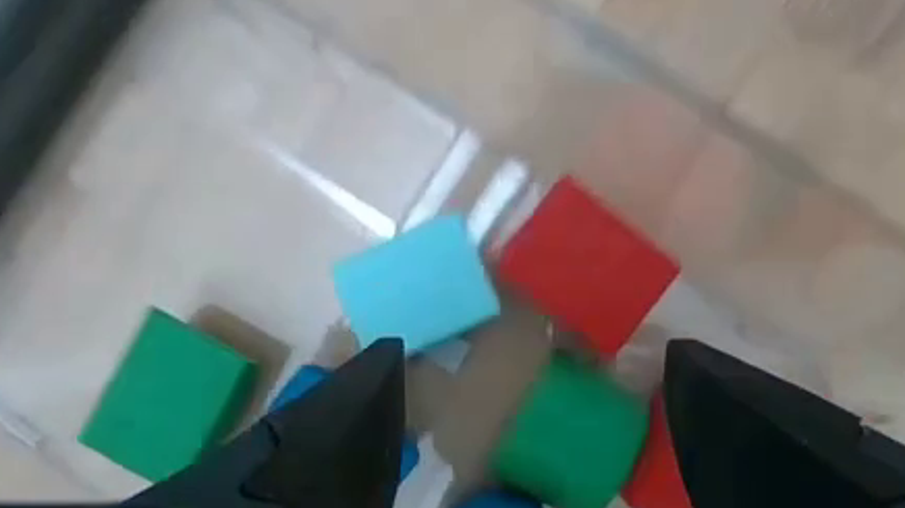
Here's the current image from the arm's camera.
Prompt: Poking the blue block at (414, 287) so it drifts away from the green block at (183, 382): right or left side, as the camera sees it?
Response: left

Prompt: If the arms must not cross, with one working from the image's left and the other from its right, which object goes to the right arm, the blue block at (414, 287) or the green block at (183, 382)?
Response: the blue block

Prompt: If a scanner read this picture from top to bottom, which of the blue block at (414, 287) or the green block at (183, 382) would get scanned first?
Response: the blue block

